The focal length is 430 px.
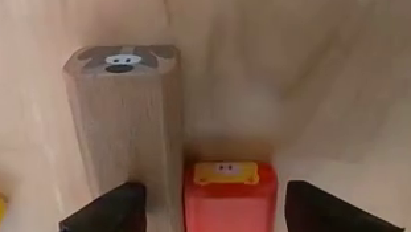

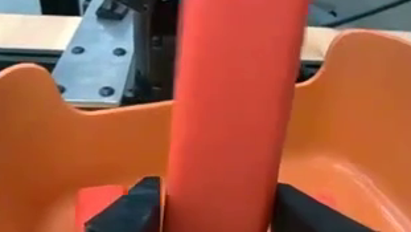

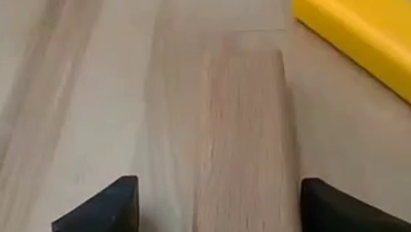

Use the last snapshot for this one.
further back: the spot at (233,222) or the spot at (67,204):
the spot at (67,204)
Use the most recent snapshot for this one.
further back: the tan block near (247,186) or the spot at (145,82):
the spot at (145,82)
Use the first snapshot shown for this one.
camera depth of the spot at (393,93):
11 cm
